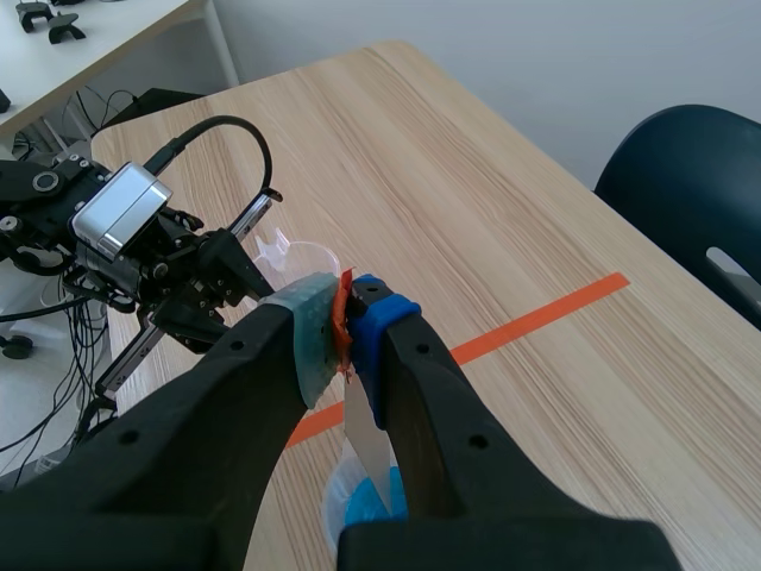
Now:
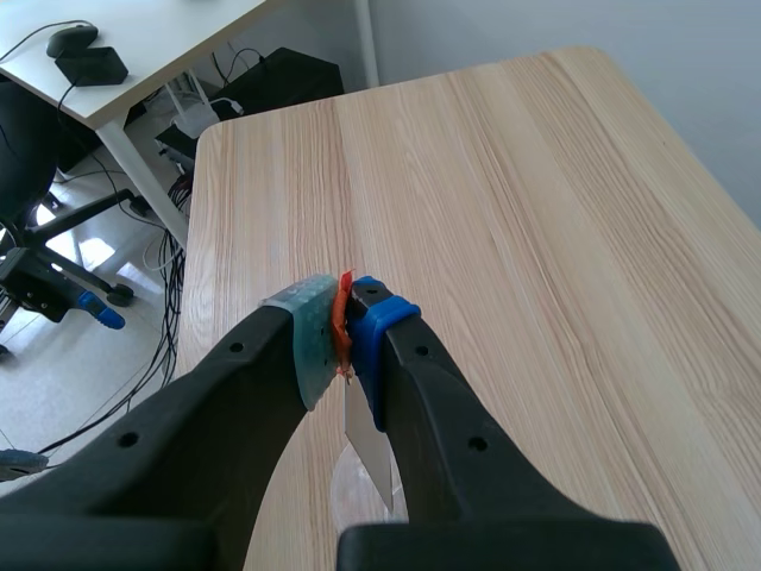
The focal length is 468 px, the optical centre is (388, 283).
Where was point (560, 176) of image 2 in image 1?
[386, 121]
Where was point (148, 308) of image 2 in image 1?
[51, 354]
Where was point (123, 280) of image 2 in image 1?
[19, 332]
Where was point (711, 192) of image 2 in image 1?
[487, 114]
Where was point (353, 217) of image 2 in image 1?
[236, 171]
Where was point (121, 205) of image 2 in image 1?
[3, 264]
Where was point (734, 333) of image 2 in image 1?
[508, 189]
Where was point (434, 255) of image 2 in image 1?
[302, 183]
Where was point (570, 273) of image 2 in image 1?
[399, 176]
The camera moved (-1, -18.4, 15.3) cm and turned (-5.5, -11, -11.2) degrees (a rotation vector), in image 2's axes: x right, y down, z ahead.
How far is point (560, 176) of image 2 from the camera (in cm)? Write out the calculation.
In image 1: (386, 121)
Lens distortion: small
With the camera's turn undone = (386, 121) rotated by (5.5, 11, 11.2) degrees = (517, 76)
Parallax in y = 76 - 176 = -100 px
Pixels from centre = 76 - 283 = -207 px
Depth = (focal length × move down - pixels from centre × move ahead) / parallax = (468 × (-18.4) - (-207) × 15.3) / (-100) = (-8611.2 - (-3167.1)) / (-100) = -5444.1 / (-100) = 54.4 cm
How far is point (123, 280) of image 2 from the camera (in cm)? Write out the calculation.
In image 1: (19, 332)
Lens distortion: small
With the camera's turn undone = (19, 332) rotated by (5.5, 11, 11.2) degrees = (148, 228)
Parallax in y = 228 - 280 = -52 px
Pixels from centre = 228 - 283 = -55 px
Depth = (focal length × move down - pixels from centre × move ahead) / parallax = (468 × (-18.4) - (-55) × 15.3) / (-52) = (-8611.2 - (-841.5)) / (-52) = -7769.7 / (-52) = 149.4 cm
